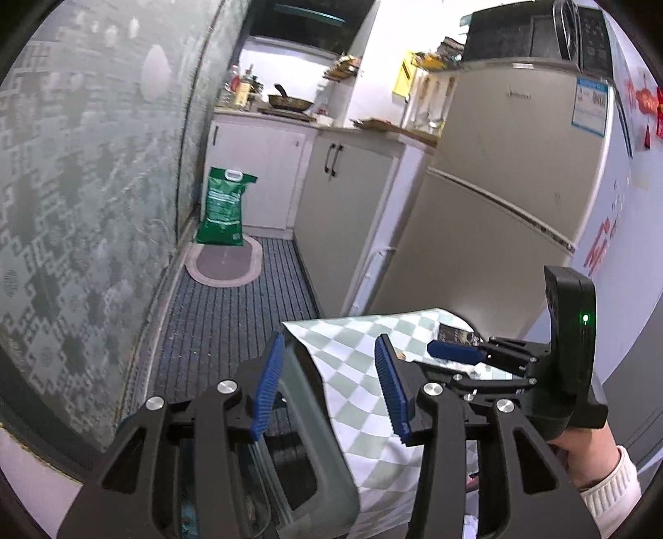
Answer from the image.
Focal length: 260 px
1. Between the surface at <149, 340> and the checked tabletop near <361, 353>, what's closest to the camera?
the checked tabletop near <361, 353>
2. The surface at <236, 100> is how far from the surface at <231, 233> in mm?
751 mm
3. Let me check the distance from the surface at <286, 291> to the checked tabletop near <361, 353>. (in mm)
852 mm
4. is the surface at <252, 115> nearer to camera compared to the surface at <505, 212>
no
